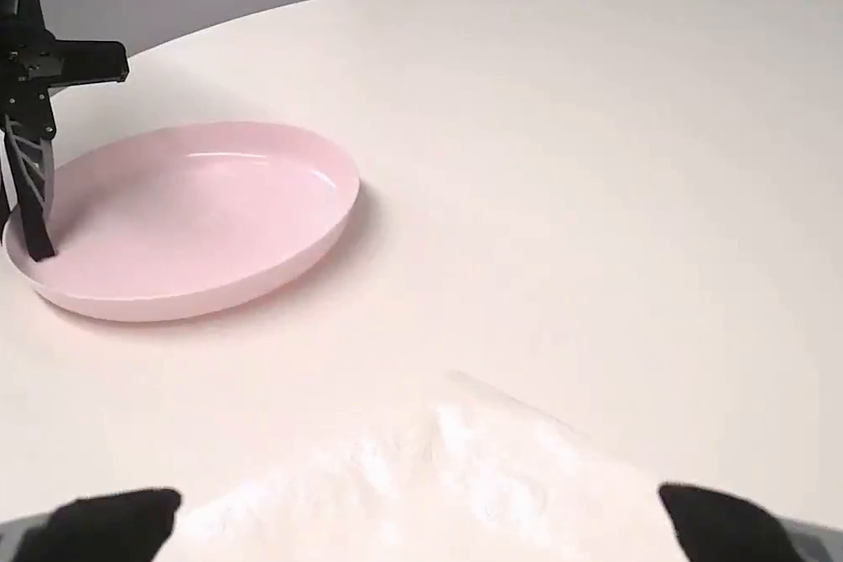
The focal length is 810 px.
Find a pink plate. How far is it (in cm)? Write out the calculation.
Location: (187, 221)
Opposite edges: (10, 258), (358, 184)
Size in the image = √((358 - 10)² + (258 - 184)²) = 356 px
True size ≈ 18.9 cm
Depth = focal length · true size / size in the image = 810 · 18.9 / 356 = 43.0 cm
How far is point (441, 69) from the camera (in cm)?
61.8
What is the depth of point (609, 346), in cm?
34.6
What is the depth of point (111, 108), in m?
0.586
